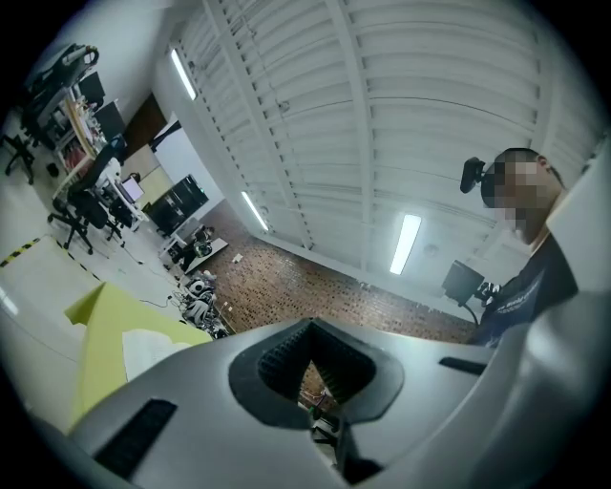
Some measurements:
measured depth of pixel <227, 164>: 289.6 cm
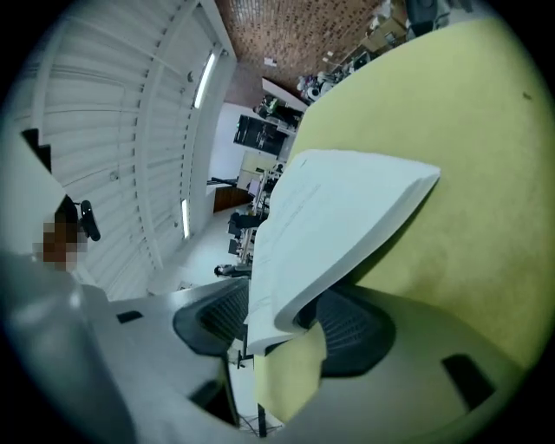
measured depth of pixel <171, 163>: 237.1 cm
